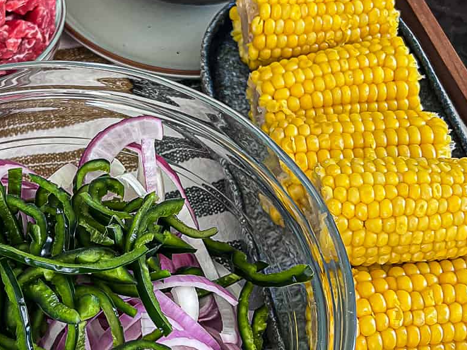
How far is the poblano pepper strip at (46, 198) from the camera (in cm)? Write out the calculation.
Opposite edges: (30, 173), (71, 229)
Physical size ≈ 2.7 cm
Size in pixels = √((71 - 30)² + (229 - 173)²) = 69 px
Focal length ≈ 850 px
Distance = focal length · physical size / size in pixels = 850 · 2.7 / 69 = 33.3 cm
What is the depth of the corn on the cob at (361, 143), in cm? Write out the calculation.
Opposite edges: (272, 140), (448, 127)
Physical size ≈ 8.7 cm
Size in pixels = √((448 - 272)² + (140 - 127)²) = 176 px
Distance = focal length · physical size / size in pixels = 850 · 8.7 / 176 = 42.0 cm
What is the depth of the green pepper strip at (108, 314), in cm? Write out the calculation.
Opposite edges: (76, 293), (124, 337)
Physical size ≈ 2.3 cm
Size in pixels = √((124 - 76)² + (337 - 293)²) = 65 px
Distance = focal length · physical size / size in pixels = 850 · 2.3 / 65 = 30.1 cm
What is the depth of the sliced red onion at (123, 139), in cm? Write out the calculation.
Opposite edges: (86, 146), (162, 134)
Physical size ≈ 3.4 cm
Size in pixels = √((162 - 86)² + (146 - 134)²) = 77 px
Distance = focal length · physical size / size in pixels = 850 · 3.4 / 77 = 37.5 cm
